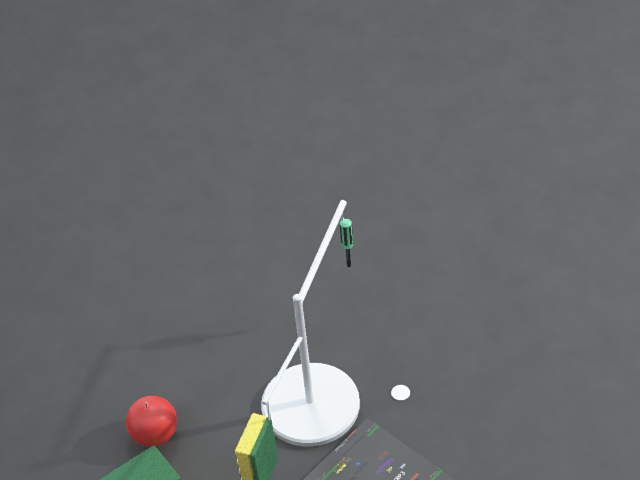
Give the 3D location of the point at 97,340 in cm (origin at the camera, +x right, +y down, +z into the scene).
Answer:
(-31.2, 14.1, 176.7)

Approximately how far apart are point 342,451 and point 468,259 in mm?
379

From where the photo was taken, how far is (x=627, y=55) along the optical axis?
2.116 m

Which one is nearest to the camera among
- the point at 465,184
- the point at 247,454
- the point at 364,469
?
the point at 247,454

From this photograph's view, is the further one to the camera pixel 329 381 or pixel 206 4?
pixel 206 4

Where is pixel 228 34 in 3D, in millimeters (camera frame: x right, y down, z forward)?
(-162, -364, 2232)

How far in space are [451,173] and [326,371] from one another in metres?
0.431

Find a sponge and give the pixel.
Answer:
[257,449]

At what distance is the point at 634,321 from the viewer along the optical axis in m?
1.724

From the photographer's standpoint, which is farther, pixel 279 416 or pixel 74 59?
pixel 74 59

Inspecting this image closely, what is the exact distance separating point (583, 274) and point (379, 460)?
42.8 cm

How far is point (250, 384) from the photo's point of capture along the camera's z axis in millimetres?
1695

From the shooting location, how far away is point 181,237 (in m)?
1.894

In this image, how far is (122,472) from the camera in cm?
157.8

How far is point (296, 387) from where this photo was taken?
1669mm

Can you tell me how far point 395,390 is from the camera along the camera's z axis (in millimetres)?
1669

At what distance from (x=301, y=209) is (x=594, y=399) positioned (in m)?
0.538

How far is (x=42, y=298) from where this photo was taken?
71.99 inches
